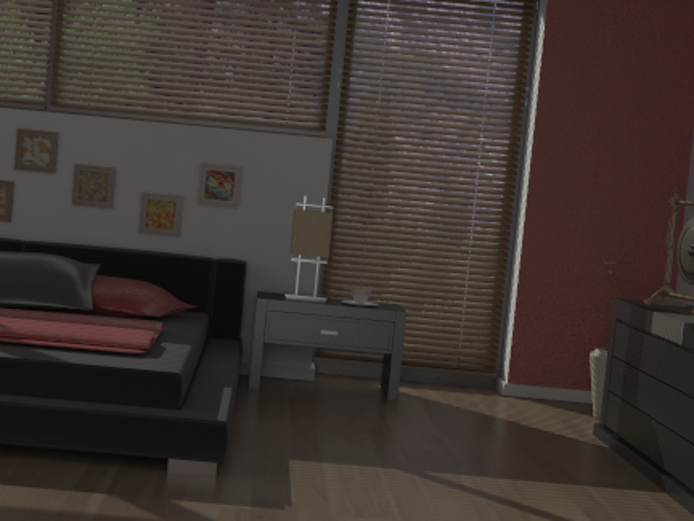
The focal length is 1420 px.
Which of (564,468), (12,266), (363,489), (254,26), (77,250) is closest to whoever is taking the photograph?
(363,489)

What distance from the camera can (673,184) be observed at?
722cm

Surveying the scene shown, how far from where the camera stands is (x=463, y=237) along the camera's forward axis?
290 inches

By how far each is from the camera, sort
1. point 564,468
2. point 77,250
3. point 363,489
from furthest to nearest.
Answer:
point 77,250 → point 564,468 → point 363,489

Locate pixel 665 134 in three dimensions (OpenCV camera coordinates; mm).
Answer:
(1593, -630, 7201)

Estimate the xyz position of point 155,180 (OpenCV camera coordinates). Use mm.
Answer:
(-945, -390, 6977)

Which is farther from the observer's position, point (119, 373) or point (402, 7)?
point (402, 7)

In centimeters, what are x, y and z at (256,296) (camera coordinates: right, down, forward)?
(-45, 18, 704)

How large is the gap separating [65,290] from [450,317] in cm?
214

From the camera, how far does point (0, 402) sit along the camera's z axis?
15.0 ft

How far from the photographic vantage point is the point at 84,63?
7.20m

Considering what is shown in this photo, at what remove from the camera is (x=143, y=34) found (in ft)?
23.6

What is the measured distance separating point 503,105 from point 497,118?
2.9 inches

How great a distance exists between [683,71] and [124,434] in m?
3.85

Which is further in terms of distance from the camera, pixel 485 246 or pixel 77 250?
pixel 485 246

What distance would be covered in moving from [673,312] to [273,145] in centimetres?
226

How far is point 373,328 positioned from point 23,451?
89.8 inches

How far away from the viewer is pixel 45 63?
23.8 feet

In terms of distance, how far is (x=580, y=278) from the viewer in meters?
7.22

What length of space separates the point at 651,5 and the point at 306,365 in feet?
8.14

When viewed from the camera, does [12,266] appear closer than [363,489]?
No

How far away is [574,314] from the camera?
7233 mm

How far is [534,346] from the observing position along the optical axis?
7.23 metres
